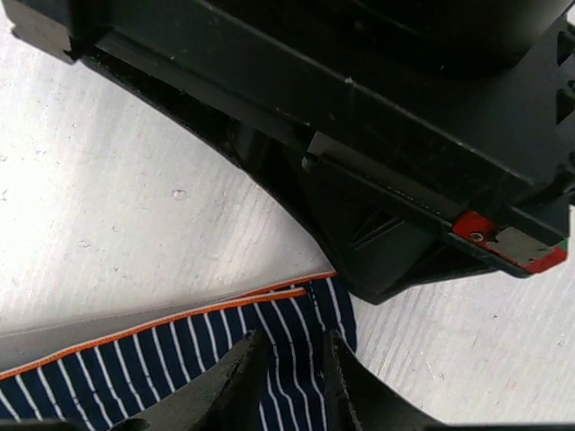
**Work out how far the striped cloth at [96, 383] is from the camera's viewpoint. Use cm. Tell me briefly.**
16 cm from the camera.

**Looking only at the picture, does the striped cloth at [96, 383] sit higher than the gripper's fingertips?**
No.

